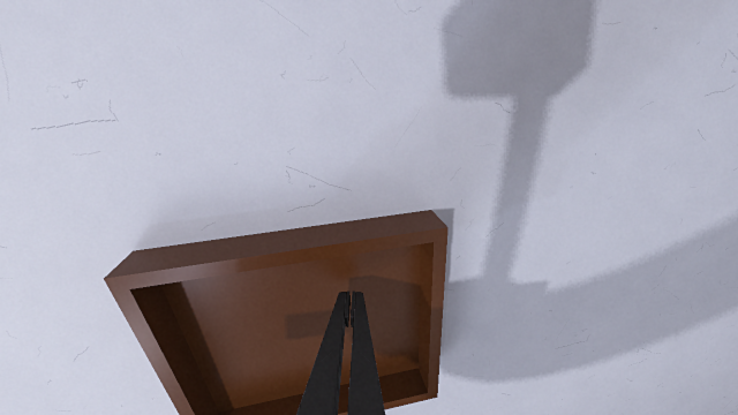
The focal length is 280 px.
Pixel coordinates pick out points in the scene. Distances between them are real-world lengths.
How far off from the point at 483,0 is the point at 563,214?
0.124 m

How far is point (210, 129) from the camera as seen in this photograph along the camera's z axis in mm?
115

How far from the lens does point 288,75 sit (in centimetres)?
11.2

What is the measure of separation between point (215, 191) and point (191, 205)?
0.012 m

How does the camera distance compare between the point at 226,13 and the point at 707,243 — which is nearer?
the point at 226,13

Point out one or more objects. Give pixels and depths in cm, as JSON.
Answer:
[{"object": "tray", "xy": [287, 311], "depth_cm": 15.5}]

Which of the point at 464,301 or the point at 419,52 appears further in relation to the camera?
the point at 464,301

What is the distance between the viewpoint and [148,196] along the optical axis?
0.396 ft

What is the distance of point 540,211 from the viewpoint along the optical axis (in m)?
0.163

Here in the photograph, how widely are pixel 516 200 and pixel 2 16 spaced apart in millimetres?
218

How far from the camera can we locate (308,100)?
117 millimetres

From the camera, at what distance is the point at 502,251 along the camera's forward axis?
17.0 centimetres

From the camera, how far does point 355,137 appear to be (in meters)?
0.127

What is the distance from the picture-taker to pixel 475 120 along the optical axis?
13.4 cm

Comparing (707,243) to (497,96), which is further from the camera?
(707,243)

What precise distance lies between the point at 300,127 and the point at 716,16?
205mm

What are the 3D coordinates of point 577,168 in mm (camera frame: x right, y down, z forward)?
(115, -21, 156)

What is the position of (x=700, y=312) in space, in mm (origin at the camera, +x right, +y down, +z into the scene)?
(279, 89, 238)
